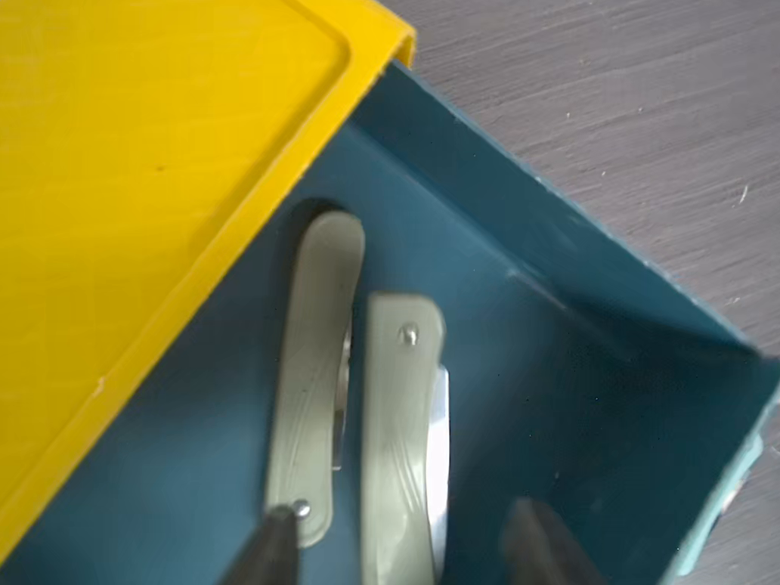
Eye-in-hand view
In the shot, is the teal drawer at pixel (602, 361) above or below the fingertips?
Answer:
In the shot, the teal drawer at pixel (602, 361) is above the fingertips.
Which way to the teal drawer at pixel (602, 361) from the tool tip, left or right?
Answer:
It's right for the teal drawer at pixel (602, 361).
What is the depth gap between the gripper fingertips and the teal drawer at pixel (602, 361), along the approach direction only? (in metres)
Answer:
0.081 metres in the pointing direction.
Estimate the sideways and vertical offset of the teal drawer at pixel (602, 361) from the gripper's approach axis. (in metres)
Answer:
You'd move 0.072 metres to the right and 0.026 metres down.
